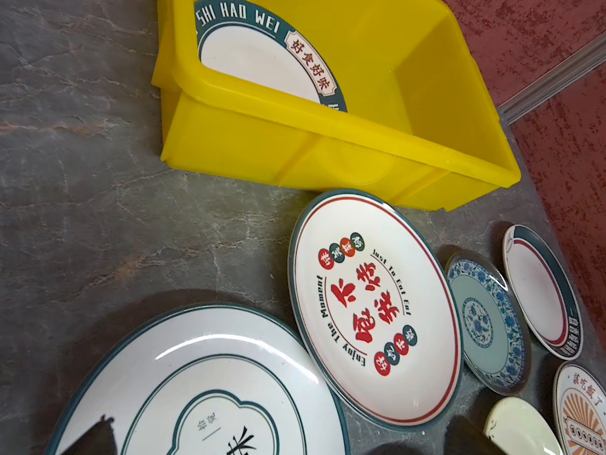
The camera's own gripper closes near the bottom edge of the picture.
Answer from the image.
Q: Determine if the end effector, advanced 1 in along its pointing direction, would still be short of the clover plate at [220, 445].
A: yes
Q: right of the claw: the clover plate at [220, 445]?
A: no
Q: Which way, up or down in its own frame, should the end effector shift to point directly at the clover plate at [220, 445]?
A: down
